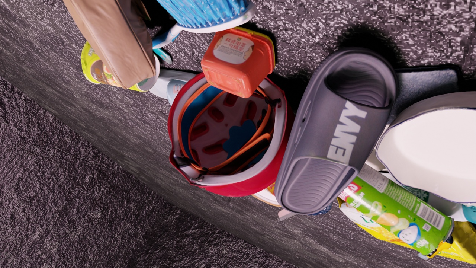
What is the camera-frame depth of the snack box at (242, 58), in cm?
49.3
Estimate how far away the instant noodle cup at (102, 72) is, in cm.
69.4
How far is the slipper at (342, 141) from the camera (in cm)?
43.4
